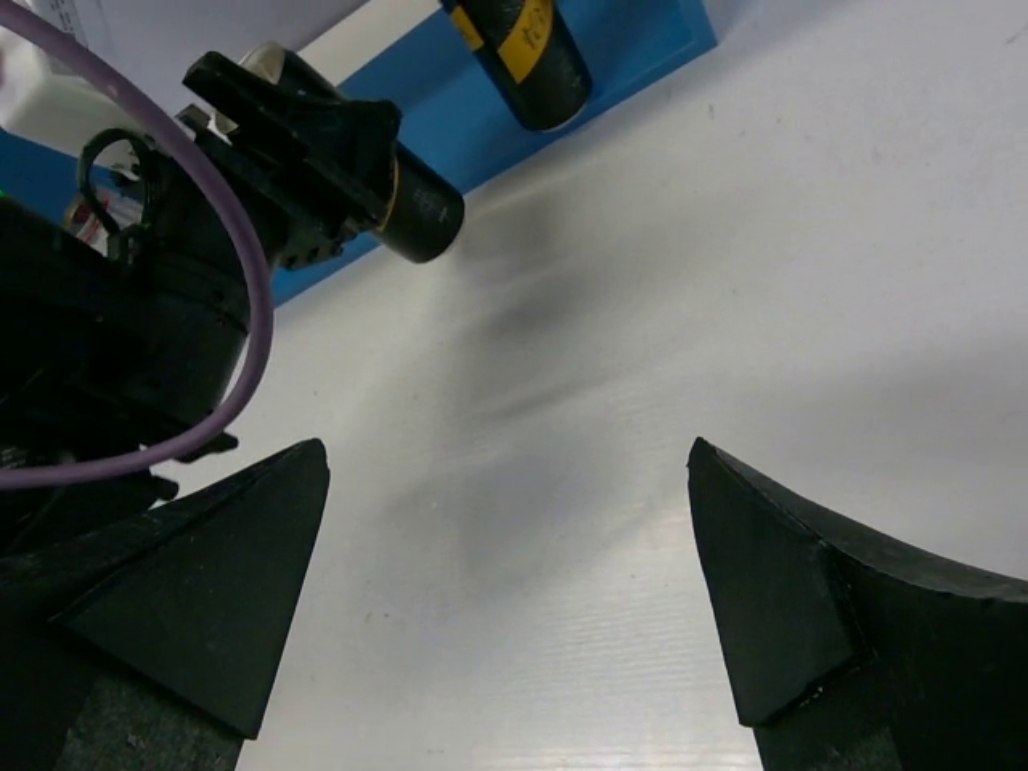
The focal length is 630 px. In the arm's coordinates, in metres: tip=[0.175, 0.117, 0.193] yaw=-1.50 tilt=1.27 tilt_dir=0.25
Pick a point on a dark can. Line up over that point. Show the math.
Dark can: at (519, 39)
Going straight down, the gripper lands at: (724, 537)
Error right in the picture ≈ -0.066 m
Error up in the picture ≈ 0.275 m
Picture right, in the arm's axes = (cos(yaw), sin(yaw)) = (cos(-1.50), sin(-1.50)) = (0.071, -0.997)
Picture up, in the arm's axes = (-sin(yaw), cos(yaw)) = (0.997, 0.071)
Move = error right · picture right + error up · picture up = -0.066 · (0.071, -0.997) + 0.275 · (0.997, 0.071) = (0.269, 0.085) m
Target = tip + move = (0.175, 0.117) + (0.269, 0.085) = (0.444, 0.202) m
Distance to move = √(0.269² + 0.085²) = 0.282 m
Lined up before moving (within 0.02 m)? 0.282 ≥ 0.02, so no
